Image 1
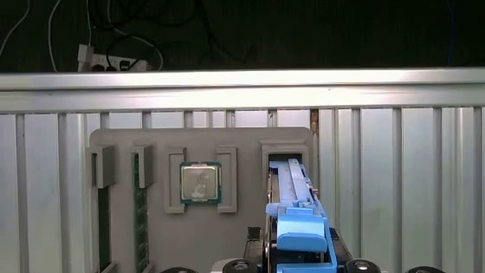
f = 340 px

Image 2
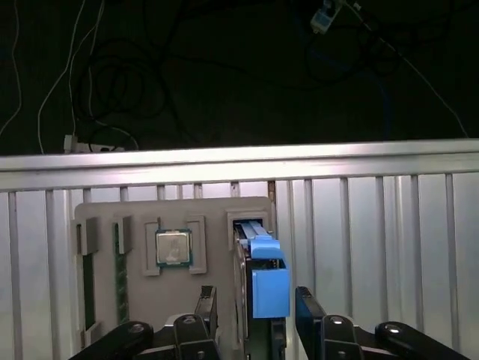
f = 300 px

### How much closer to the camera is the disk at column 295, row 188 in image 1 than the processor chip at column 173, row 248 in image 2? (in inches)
4.5 inches.

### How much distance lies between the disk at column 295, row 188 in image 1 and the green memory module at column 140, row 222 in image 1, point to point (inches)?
7.2 inches.

